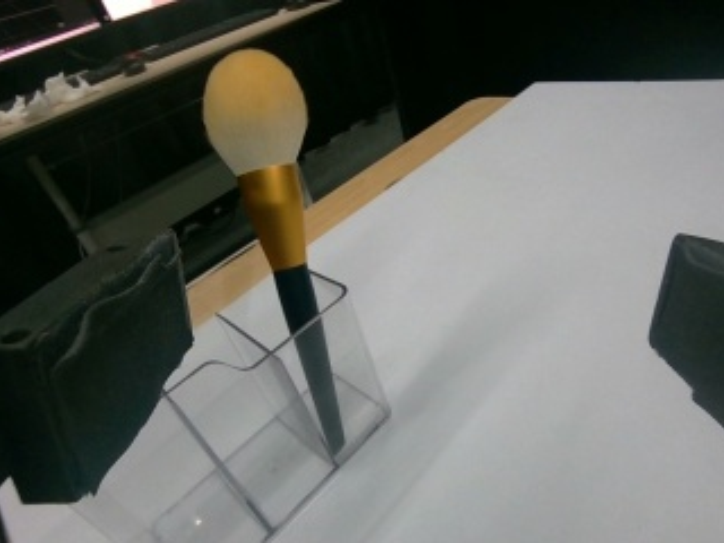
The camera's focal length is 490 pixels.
Q1. So how far away from us is the spot at pixel <593, 449> in this picture? Report lengths in cm. Return JSON.
A1. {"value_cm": 21}

Q2. Which one's further back, the spot at pixel <80, 32> or the spot at pixel <154, 519>? Return JSON.
A2. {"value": "spot at pixel <80, 32>"}

Q3. What's the depth to the spot at pixel <186, 37>? Report lengths in cm. Return JSON.
A3. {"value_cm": 150}

Q4. Which has the larger depth value, the spot at pixel <711, 510> or the spot at pixel <621, 304>? Return JSON.
A4. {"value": "spot at pixel <621, 304>"}

